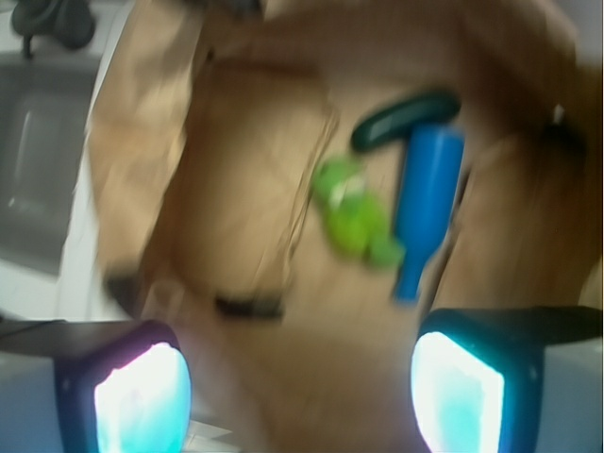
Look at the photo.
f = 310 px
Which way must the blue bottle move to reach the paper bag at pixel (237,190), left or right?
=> Left
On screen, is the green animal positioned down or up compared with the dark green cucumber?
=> Down
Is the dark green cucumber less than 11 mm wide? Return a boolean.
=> False
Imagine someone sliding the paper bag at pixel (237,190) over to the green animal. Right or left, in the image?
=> Right
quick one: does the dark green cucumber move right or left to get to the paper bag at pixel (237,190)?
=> Left
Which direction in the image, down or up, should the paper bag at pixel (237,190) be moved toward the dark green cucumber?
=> Up
